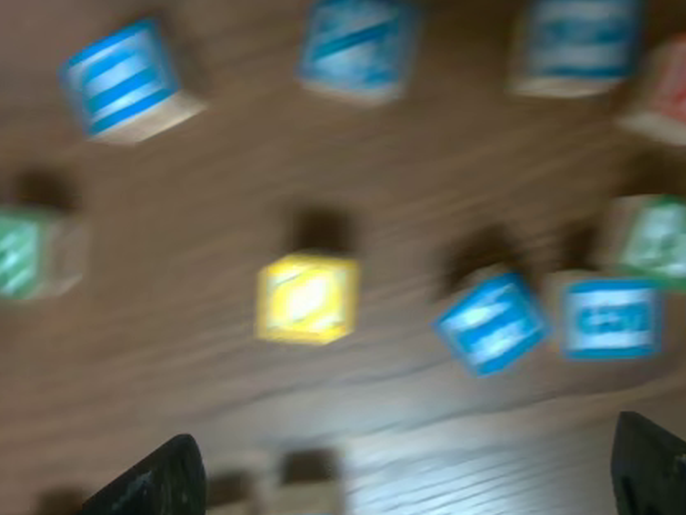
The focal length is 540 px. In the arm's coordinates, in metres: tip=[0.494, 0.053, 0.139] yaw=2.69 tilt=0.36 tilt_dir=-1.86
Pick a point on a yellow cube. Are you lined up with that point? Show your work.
Yellow cube: at (308, 282)
Where the gripper would land: (413, 330)
Error right in the image: about -0.040 m
Error up in the image: about 0.024 m
Image right, in the arm's axes = (cos(yaw), sin(yaw)) = (cos(2.69), sin(2.69)) = (-0.900, 0.436)
Image up, in the arm's axes = (-sin(yaw), cos(yaw)) = (-0.436, -0.900)
Move = error right * image right + error up * image up = -0.040 * (-0.900, 0.436) + 0.024 * (-0.436, -0.900) = (0.026, -0.039) m
New position = tip + move = (0.494, 0.053) + (0.026, -0.039) = (0.520, 0.014) m
Length of the move = sqrt(0.026^2 + (-0.039)^2) = 0.047 m
Lined up (within 0.02 m)? 0.047 >= 0.02, so no
